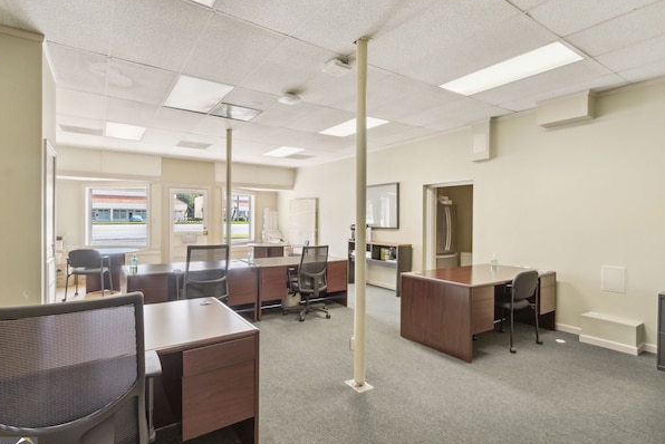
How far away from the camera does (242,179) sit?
27.1 ft

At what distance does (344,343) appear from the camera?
364cm

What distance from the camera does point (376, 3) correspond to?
7.25 ft

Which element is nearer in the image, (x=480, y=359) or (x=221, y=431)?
(x=221, y=431)

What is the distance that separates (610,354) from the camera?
3.40m

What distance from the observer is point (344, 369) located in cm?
298

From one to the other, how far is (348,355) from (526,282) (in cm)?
198

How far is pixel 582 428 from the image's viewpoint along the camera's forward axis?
218 centimetres

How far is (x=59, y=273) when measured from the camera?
6.35 metres

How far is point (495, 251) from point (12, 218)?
17.1 feet

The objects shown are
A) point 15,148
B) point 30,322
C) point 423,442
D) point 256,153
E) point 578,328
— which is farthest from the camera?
point 256,153

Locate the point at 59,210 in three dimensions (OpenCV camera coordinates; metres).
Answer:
(-5.55, -0.24, 6.65)

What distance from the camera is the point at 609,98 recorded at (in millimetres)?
3704

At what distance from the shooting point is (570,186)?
13.1 ft

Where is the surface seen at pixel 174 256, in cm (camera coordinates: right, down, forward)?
(-366, 79, 765)

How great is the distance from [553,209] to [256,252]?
596cm

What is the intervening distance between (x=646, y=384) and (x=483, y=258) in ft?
7.49

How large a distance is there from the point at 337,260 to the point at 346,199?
96.1 inches

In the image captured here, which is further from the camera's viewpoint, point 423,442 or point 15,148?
point 15,148

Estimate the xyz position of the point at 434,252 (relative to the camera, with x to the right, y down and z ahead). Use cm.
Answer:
(176, 53, 584)

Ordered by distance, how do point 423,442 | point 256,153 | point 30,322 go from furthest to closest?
point 256,153 > point 423,442 > point 30,322

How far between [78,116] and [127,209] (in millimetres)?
3378

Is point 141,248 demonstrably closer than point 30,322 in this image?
No
